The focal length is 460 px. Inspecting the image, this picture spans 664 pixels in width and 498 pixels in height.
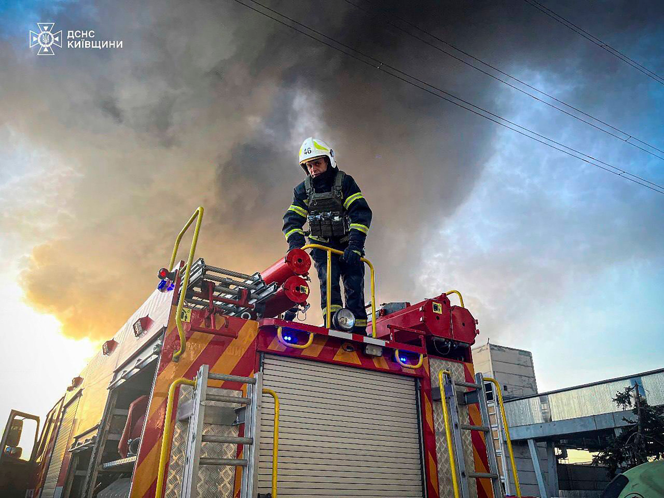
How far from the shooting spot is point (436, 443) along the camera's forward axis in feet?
15.9

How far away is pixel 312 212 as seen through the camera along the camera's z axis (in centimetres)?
624

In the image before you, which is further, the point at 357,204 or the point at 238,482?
the point at 357,204

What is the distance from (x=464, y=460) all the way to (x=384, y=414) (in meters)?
0.92

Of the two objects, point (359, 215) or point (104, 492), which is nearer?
point (104, 492)

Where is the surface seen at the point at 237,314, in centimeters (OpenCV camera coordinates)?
(-99, 69, 489)

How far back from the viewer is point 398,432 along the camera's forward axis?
188 inches

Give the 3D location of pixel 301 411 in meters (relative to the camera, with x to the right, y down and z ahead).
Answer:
(-0.27, 1.48, 4.22)

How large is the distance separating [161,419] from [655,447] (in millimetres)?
15133

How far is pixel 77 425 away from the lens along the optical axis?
6590mm

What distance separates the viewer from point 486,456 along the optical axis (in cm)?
503

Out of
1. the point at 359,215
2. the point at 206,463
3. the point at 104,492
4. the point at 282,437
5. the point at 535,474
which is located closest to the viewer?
the point at 206,463

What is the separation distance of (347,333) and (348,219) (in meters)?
2.02

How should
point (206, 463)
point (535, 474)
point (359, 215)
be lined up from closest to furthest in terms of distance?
point (206, 463) → point (359, 215) → point (535, 474)

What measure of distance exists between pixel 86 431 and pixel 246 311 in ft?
9.53

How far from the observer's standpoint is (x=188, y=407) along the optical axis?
359 centimetres

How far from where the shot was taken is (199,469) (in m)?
3.64

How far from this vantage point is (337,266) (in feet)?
19.4

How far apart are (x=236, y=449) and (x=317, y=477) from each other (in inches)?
31.5

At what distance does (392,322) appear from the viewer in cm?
618

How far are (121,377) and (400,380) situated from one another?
10.1 ft

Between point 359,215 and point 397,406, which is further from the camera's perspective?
point 359,215

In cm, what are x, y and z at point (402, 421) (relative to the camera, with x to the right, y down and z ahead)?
(74, 181, 486)
